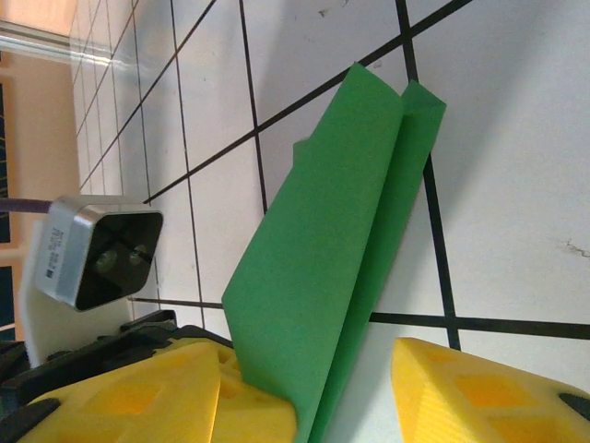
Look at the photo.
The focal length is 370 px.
Any idea how far the spot at (241, 242) is from the spot at (413, 39)?
a: 14.5 cm
b: 8.3 cm
Answer: a
Who is nearer to the camera, the spot at (554, 307) or the spot at (241, 242)?
a: the spot at (241, 242)
b: the spot at (554, 307)
Answer: b
At what distance from the camera does the spot at (518, 389) appear?
a: 6.5 cm
b: 3.3 cm
c: 12.8 cm
Answer: a
Which one is closer up, the spot at (481, 410) or the spot at (16, 176)?
a: the spot at (481, 410)
b: the spot at (16, 176)
Answer: a
does the spot at (413, 39) sit closer to the lens than the spot at (194, 364) does
a: No
b: Yes
Answer: a
How far is the spot at (518, 389) located from the spot at (481, 410)? Report lengths in cm.
Answer: 1.2 cm
How far is the spot at (16, 176) away from the spot at (554, 307)?
a: 149.6 cm
b: 47.5 cm
c: 84.3 cm
d: 26.8 cm
Answer: c
